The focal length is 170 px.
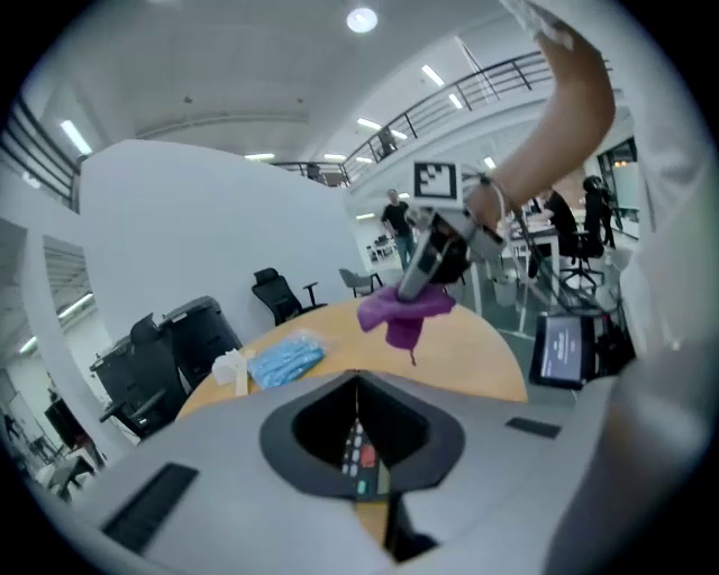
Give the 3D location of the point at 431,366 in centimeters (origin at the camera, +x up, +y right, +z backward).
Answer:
(-16.5, 15.6, -31.8)

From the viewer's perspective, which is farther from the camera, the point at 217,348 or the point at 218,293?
the point at 218,293

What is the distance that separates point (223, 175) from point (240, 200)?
17.24 inches

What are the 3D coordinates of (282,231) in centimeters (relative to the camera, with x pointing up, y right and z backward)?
(78.3, -104.1, -221.1)

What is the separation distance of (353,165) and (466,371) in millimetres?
6073

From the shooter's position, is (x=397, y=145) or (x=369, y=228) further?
(x=369, y=228)

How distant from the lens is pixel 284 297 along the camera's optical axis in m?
2.06

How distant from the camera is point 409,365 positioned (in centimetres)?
34.4

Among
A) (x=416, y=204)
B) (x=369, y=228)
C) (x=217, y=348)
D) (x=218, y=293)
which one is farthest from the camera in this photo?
(x=369, y=228)

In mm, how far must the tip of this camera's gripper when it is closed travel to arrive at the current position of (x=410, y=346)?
191

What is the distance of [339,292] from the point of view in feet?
9.27

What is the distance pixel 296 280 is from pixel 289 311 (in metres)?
0.55

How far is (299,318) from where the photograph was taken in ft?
2.95

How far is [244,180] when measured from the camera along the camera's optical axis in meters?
1.81

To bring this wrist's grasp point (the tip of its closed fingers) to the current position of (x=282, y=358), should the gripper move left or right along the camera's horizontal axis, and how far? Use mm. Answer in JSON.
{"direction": "left", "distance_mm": 222}

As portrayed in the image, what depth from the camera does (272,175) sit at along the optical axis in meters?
2.06

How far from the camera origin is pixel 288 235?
2264mm

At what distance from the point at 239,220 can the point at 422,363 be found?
7.978ft

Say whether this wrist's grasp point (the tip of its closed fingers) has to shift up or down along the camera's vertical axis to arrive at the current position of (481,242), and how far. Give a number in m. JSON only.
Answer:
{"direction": "up", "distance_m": 0.110}

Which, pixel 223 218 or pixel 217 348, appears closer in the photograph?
pixel 217 348

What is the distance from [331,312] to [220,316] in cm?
119.8

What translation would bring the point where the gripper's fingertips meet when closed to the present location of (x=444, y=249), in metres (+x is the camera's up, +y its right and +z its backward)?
(0.102, 0.106, -0.093)

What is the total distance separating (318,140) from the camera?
4.78 metres

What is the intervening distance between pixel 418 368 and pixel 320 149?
295.66 inches

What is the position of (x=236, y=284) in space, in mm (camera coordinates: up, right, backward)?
(34, -1466, -1820)

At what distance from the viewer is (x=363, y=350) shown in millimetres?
450

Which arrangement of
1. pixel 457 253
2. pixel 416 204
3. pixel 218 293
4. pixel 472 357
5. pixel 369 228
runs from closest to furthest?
pixel 416 204
pixel 457 253
pixel 472 357
pixel 218 293
pixel 369 228
